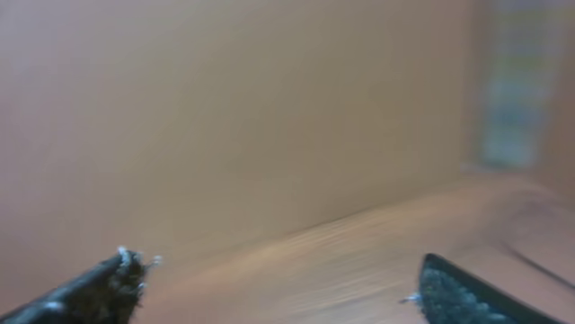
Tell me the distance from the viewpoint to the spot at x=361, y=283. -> roughly 48.6 cm
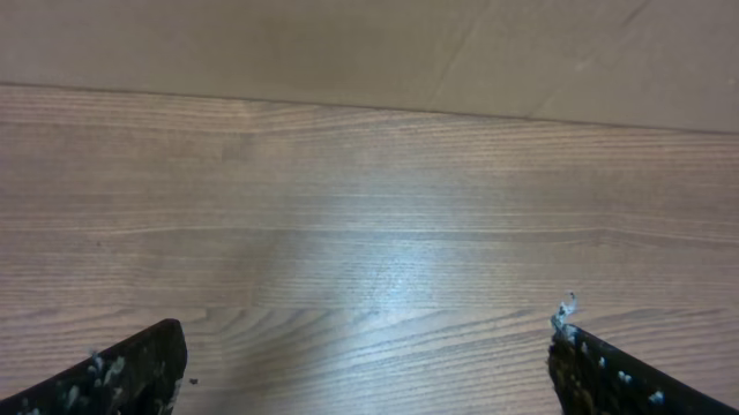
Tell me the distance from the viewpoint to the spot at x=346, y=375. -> roughly 40.5 cm
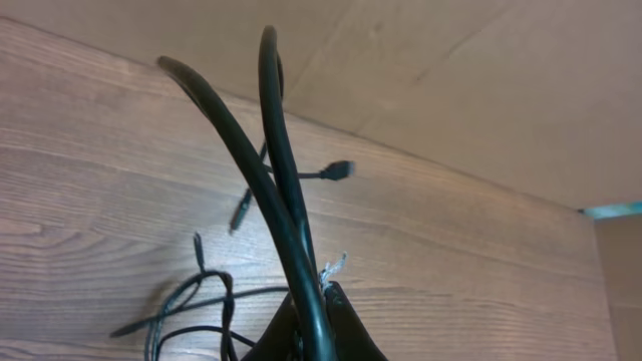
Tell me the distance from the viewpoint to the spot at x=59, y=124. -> roughly 42.2 cm
